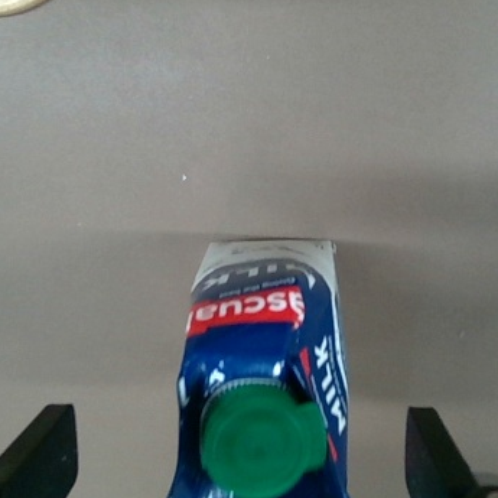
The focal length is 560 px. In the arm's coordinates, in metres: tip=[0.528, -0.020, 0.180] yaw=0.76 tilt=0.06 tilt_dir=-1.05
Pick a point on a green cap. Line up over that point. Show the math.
Green cap: at (263, 439)
Spot straight below the gripper: (240, 440)
Offset right in the picture ≈ 0.008 m
Offset up in the picture ≈ 0.004 m
Picture right, in the arm's axes = (cos(yaw), sin(yaw)) = (cos(0.76), sin(0.76)) = (0.725, 0.689)
Picture up, in the arm's axes = (-sin(yaw), cos(yaw)) = (-0.689, 0.725)
Move = offset right × picture right + offset up × picture up = 0.008 × (0.725, 0.689) + 0.004 × (-0.689, 0.725) = (0.003, 0.008) m
Target = tip + move = (0.528, -0.020) + (0.003, 0.008) = (0.531, -0.012) m
Length of the move = √(0.003² + 0.008²) = 0.009 m
Lined up before the move (within 0.02 m)? 0.009 < 0.02, so yes
